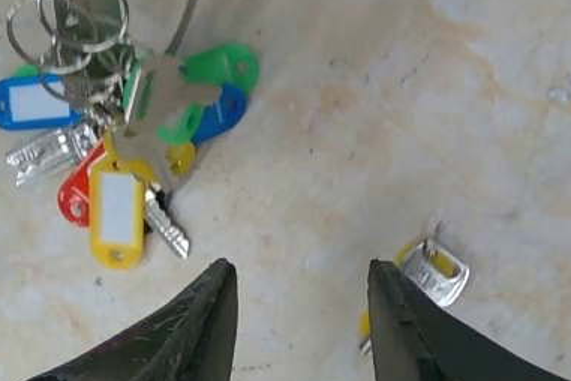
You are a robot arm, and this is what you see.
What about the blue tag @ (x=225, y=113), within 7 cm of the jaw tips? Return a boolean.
false

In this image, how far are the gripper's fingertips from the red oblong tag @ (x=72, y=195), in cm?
13.7 cm

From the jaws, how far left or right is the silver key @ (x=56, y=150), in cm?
left by 10.8 cm

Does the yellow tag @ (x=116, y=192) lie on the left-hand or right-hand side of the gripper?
left

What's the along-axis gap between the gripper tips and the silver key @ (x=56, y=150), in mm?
92 mm

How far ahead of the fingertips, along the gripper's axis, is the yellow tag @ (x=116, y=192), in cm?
6.9 cm

